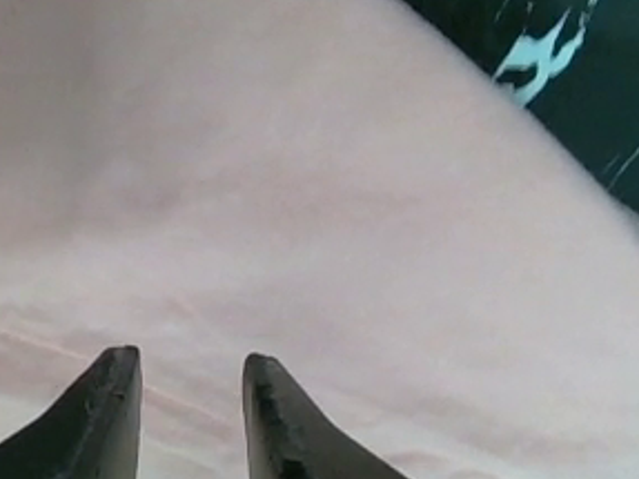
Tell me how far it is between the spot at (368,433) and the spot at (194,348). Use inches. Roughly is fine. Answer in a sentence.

As the crow flies, the spot at (368,433) to the spot at (194,348) is 3 in.

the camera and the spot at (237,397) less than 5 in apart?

No.

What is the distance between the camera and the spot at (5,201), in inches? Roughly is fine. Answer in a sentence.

The spot at (5,201) is at a depth of 6 in.

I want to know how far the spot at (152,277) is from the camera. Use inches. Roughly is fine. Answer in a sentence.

The distance from the camera to the spot at (152,277) is 7 in.

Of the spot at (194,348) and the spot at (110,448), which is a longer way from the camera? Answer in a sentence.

Between the spot at (194,348) and the spot at (110,448), the greater distance from the camera belongs to the spot at (194,348).

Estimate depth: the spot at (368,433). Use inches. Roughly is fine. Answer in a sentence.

The range from the camera to the spot at (368,433) is 10 in.

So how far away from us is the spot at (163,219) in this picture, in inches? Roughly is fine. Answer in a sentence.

Relative to the camera, the spot at (163,219) sits at a depth of 7 in.

